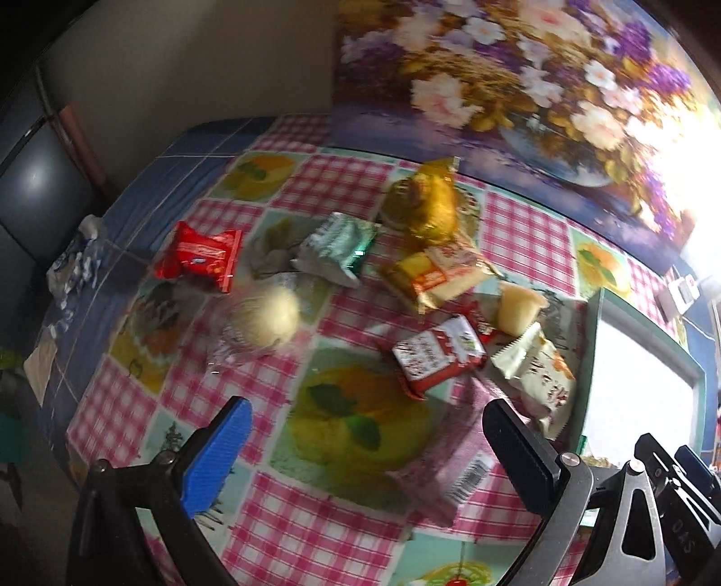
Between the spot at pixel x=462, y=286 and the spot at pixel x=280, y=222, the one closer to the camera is the spot at pixel x=462, y=286.
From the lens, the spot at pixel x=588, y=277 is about 250 mm away.
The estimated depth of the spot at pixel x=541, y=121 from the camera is 217 mm.
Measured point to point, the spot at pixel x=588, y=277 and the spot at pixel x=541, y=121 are 198 mm apart.
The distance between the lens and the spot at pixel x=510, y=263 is 257 mm.
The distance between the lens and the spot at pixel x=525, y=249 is 265 mm.
